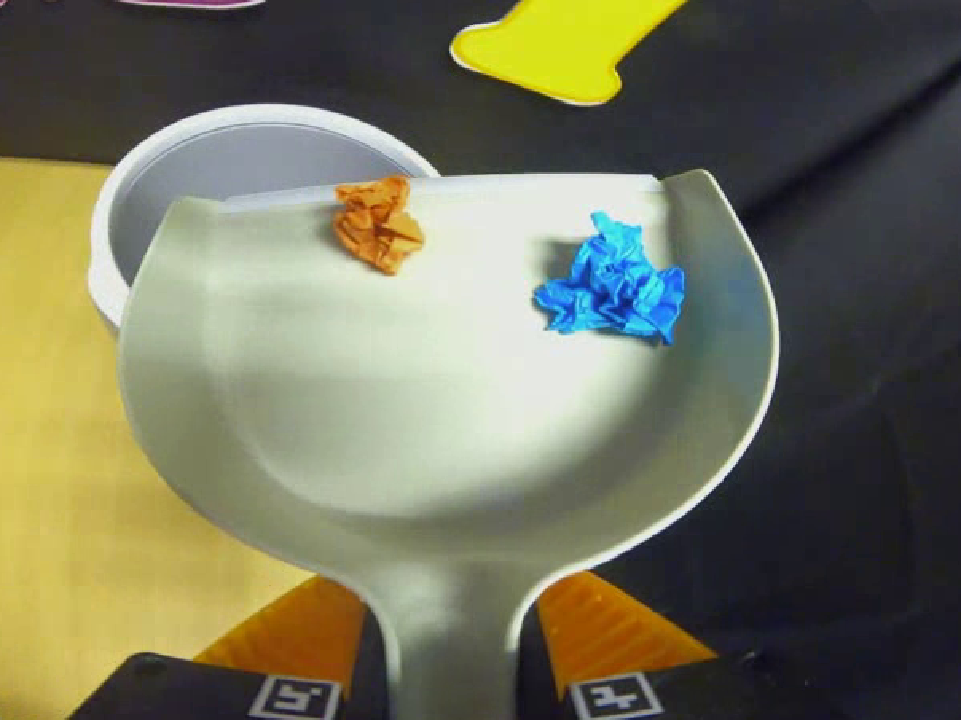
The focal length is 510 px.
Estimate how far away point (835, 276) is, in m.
0.434
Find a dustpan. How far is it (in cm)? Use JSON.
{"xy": [416, 399], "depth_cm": 16.5}
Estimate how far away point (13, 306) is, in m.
0.374
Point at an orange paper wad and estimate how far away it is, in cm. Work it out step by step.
Position in the image: (376, 220)
Endpoints: (336, 238), (412, 217)
Size in pixels = sqrt((412 - 336)**2 + (238 - 217)**2) = 79 px
True size ~ 2.9 cm
Depth = focal length * true size / size in pixels = 510 * 2.9 / 79 = 18.7 cm
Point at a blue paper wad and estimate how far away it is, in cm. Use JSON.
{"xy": [612, 284], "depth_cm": 16.7}
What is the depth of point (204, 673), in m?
0.064
